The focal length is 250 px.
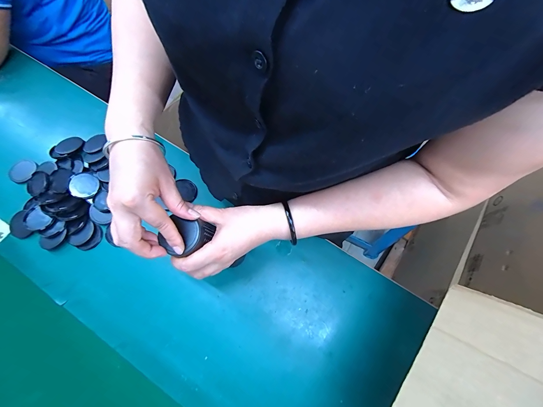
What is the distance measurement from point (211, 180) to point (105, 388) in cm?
50.6

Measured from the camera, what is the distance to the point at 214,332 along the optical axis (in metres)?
0.415

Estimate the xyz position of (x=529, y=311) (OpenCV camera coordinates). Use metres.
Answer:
(0.243, 0.102, 0.233)

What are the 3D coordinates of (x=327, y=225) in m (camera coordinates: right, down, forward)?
(0.066, 0.026, 0.293)

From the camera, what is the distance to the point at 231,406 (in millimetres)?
381

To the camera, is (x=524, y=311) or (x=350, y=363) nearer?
(x=524, y=311)

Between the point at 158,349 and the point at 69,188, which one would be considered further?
the point at 69,188

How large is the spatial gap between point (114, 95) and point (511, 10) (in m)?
0.329

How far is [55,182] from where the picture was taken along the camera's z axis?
1.563 feet

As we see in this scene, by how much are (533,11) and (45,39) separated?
98.8cm

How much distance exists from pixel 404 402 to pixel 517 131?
26.0cm

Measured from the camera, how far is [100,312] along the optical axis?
42.2 cm

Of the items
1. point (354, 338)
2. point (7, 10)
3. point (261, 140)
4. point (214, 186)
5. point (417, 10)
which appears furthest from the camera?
point (7, 10)

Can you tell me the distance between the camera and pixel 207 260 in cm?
29.5

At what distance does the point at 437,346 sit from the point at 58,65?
3.509 feet

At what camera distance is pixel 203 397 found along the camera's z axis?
0.381 m

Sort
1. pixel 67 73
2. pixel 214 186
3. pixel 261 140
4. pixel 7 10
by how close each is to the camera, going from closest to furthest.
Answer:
pixel 261 140 → pixel 214 186 → pixel 7 10 → pixel 67 73

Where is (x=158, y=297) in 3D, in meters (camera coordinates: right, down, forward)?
(-0.198, 0.165, 0.433)

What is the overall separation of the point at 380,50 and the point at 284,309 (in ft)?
1.314

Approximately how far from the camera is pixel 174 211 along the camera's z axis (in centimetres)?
28.3

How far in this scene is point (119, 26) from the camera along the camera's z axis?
295 mm

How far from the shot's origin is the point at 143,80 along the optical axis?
274mm

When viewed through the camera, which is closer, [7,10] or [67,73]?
[7,10]
